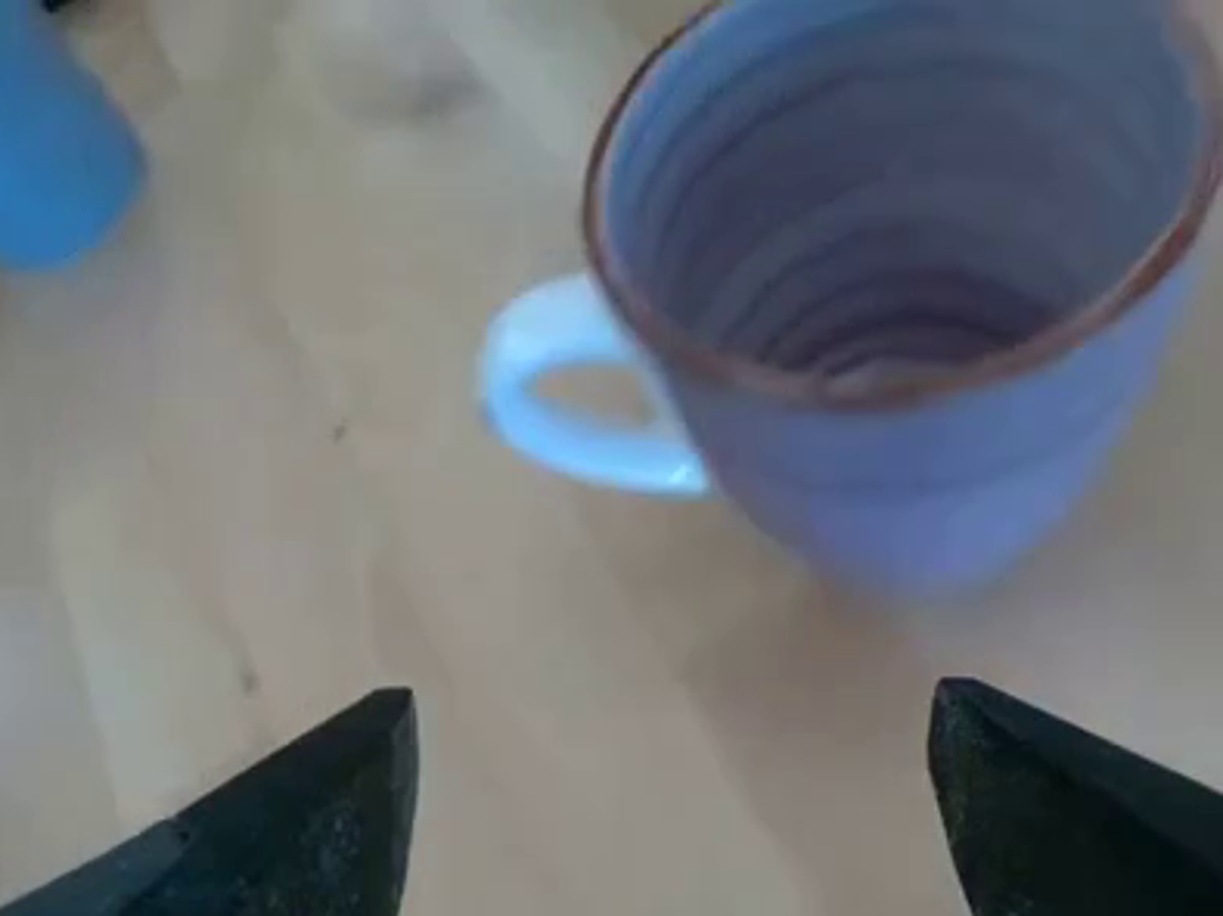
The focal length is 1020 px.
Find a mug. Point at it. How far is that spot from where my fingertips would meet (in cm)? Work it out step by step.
Where the fingertips would meet: at (684, 735), depth ≈ 10.9 cm
Mug: at (907, 175), depth ≈ 18.3 cm
Ahead = object depth - fingertip depth = 18.3 - 10.9 = 7.4 cm
Right of the fingertips ≈ 4.8 cm
Down from the fingertips ≈ -8.9 cm
Distance = √(ahead² + right² + down²) = √(7.4² + 4.8² + (-8.9)²) = 12.5 cm
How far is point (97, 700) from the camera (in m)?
0.278
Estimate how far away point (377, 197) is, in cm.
32.3
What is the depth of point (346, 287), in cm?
31.1
